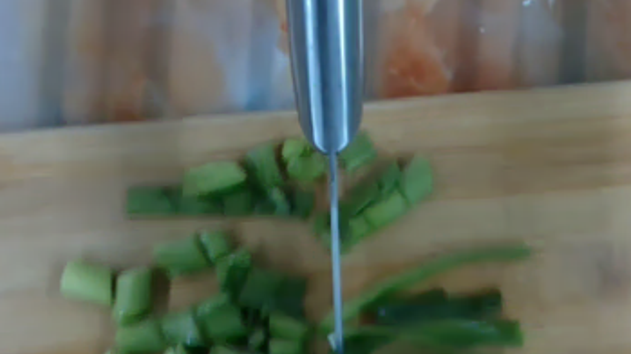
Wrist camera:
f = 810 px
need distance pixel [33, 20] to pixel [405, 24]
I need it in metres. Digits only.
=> 0.145
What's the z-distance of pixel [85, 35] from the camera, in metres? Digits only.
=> 0.323
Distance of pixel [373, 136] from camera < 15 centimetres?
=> No
